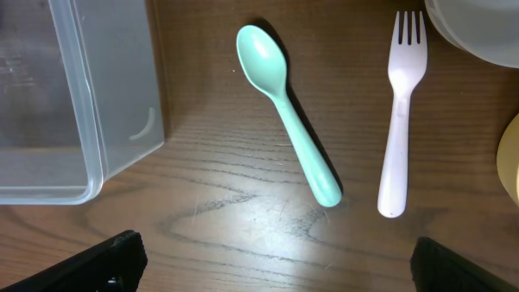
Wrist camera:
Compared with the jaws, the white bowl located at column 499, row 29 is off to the right.
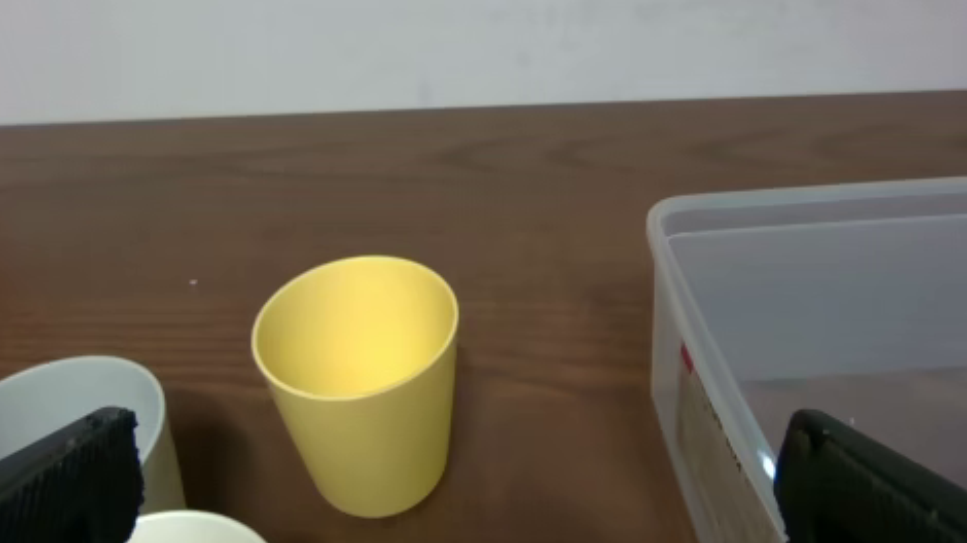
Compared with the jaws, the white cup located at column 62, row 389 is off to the left.
